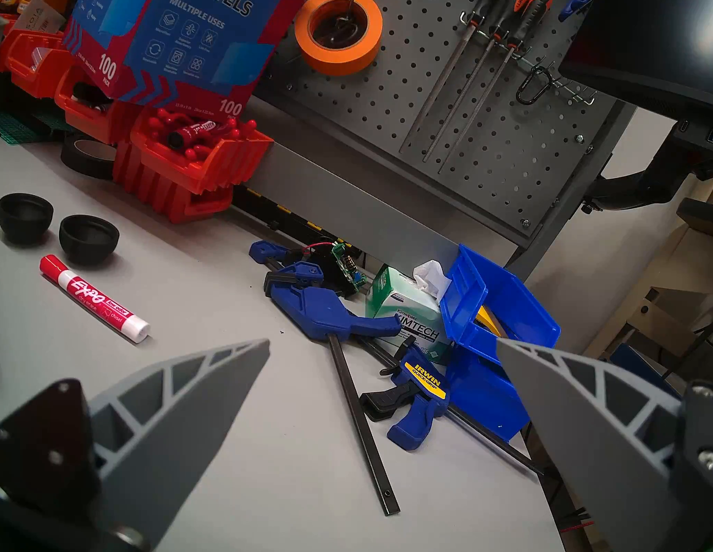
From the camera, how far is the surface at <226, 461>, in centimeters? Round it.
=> 23 cm
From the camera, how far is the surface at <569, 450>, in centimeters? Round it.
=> 7 cm
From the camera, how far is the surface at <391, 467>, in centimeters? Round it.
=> 29 cm
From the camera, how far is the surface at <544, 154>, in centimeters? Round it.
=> 46 cm
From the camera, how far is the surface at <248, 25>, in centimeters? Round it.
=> 34 cm
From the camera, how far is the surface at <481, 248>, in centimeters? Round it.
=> 57 cm
